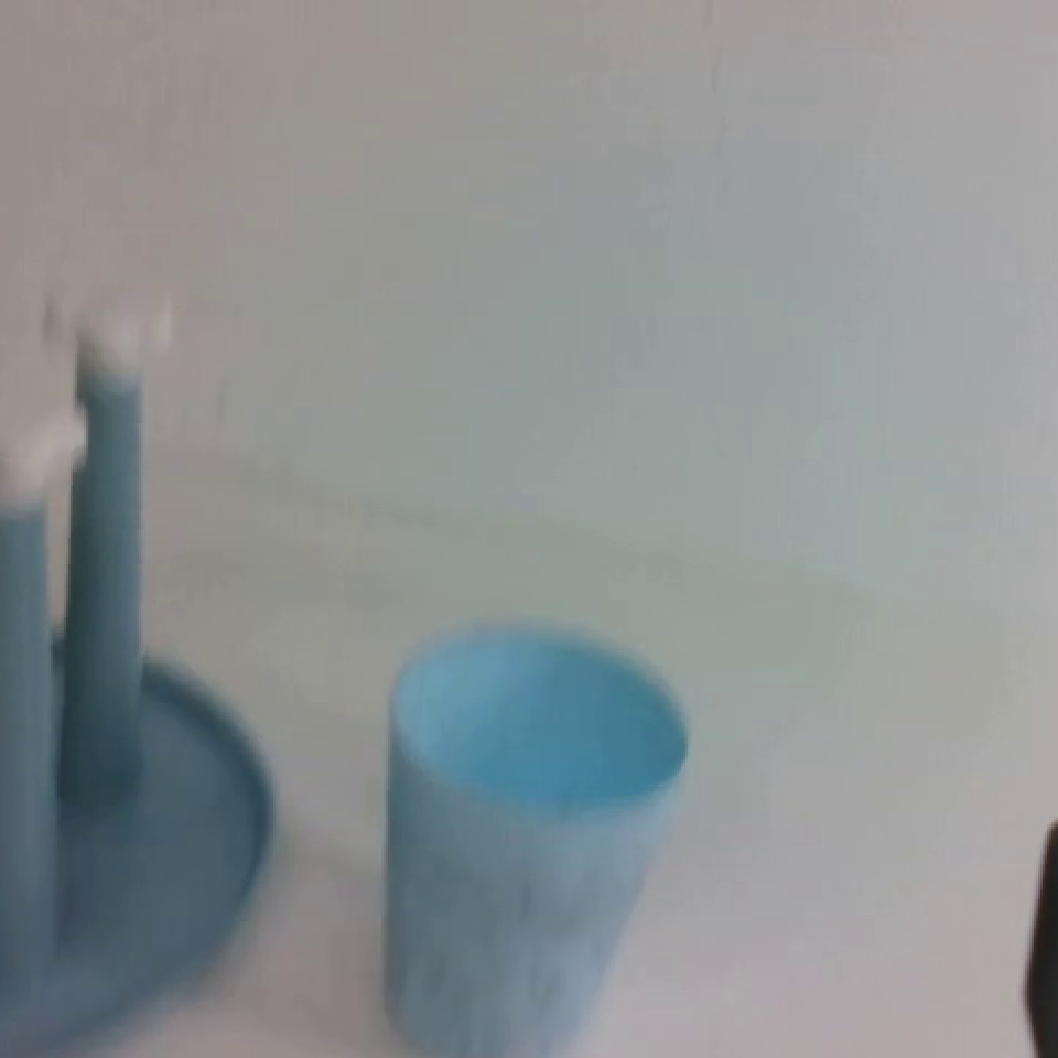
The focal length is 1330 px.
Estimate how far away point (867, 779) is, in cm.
51.0
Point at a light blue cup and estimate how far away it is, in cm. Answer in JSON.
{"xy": [538, 750], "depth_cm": 38.5}
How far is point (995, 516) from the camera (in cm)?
63.0
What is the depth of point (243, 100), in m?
0.544
